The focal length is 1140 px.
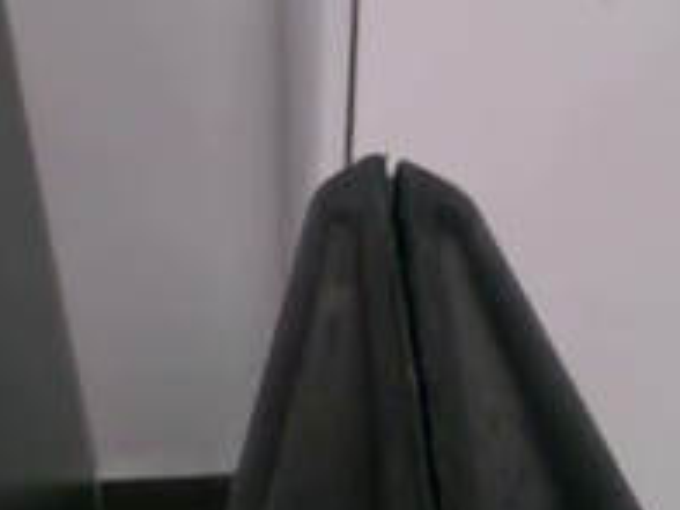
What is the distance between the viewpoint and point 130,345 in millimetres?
798

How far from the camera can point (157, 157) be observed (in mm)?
684

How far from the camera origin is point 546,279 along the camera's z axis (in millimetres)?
425

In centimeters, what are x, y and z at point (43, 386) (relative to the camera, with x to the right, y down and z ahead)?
(-18.2, 8.1, 69.4)

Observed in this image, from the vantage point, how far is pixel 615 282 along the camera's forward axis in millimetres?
431

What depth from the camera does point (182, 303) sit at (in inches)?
30.42

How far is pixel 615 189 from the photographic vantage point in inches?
15.61

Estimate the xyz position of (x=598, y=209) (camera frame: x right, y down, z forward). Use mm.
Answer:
(91, -16, 402)

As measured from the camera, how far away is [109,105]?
65.4 cm

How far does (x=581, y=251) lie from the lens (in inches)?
16.40

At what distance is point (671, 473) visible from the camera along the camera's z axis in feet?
1.729

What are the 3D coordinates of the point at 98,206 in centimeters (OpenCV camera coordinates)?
(-15.1, -3.1, 70.7)

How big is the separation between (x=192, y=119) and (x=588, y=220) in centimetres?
31.9
